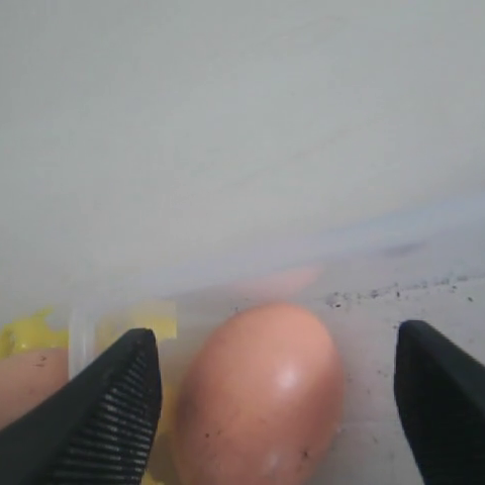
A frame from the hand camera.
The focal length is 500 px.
Give me the in-plane correction for aiming the gripper at the brown egg @ (261, 404). Report lengths in millimeters. Roughly is fine. Return JSON. Use signs: + is right and down.
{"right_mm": -3, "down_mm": 10}

